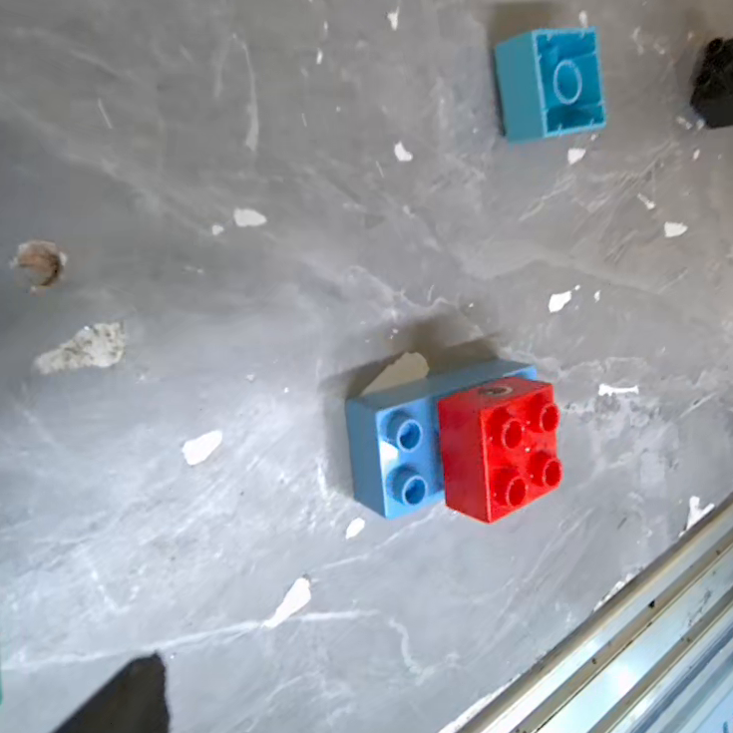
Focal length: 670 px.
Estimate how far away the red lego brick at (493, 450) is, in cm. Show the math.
Actual size ~ 3.6 cm
Opposite edges: (440, 456), (555, 444)
Size in pixels = sqrt((555 - 440)**2 + (456 - 444)**2) = 116 px
Depth = focal length * actual size / size in pixels = 670 * 3.6 / 116 = 20.8 cm
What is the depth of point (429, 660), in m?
0.235
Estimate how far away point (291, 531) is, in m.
0.199
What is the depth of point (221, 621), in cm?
18.8
